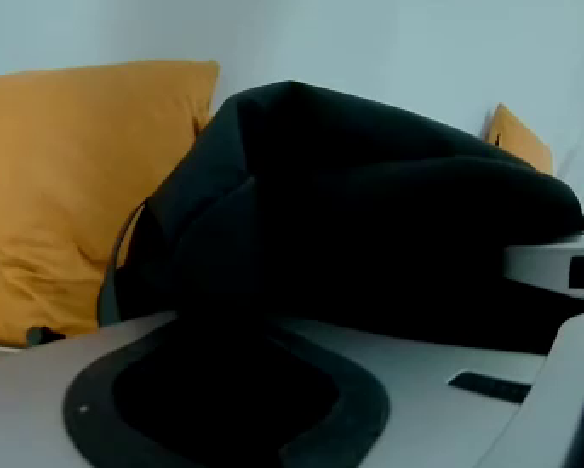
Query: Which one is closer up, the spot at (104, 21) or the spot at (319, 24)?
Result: The spot at (104, 21)
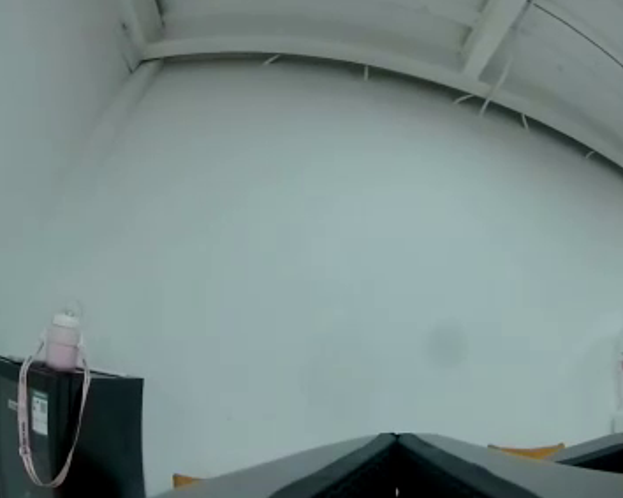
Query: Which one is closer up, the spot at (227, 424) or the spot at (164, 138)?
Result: The spot at (227, 424)
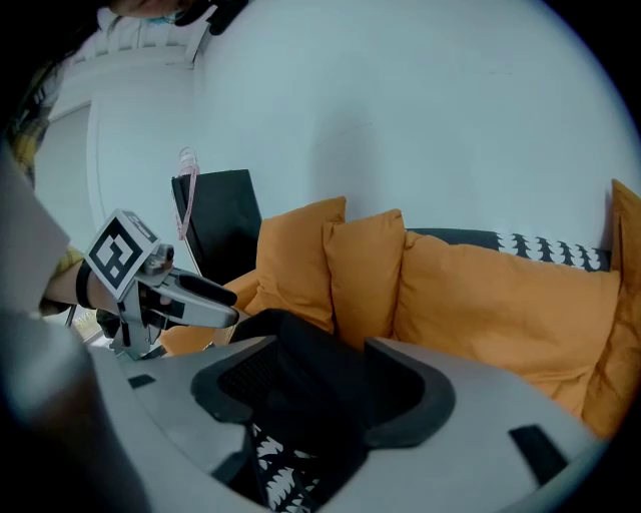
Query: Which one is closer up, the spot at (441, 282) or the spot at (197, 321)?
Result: The spot at (197, 321)
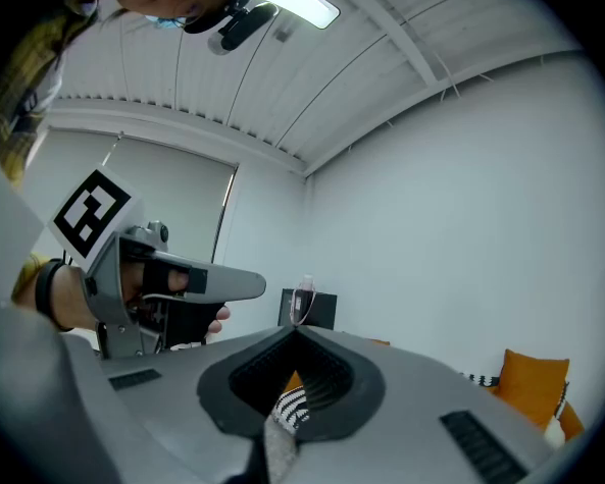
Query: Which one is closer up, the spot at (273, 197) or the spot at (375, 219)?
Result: The spot at (375, 219)
